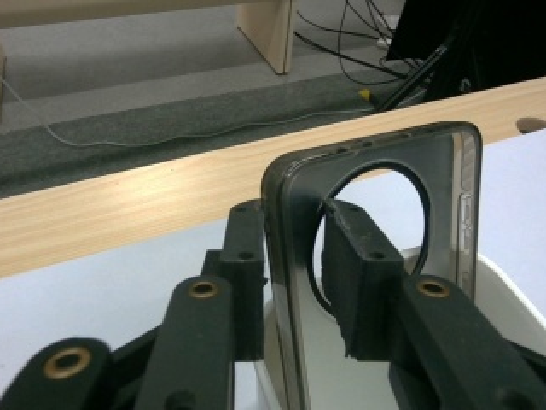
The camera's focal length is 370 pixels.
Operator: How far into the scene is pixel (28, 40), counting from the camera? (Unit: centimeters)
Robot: Estimated at 181.8 centimeters.
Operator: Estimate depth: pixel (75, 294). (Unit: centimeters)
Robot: Approximately 22.4 centimeters.
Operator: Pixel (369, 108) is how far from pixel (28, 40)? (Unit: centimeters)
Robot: It comes to 170.9 centimeters.
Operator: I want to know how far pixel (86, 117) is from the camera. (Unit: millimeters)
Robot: Approximately 1433 millimeters.
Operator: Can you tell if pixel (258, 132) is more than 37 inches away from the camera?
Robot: Yes.
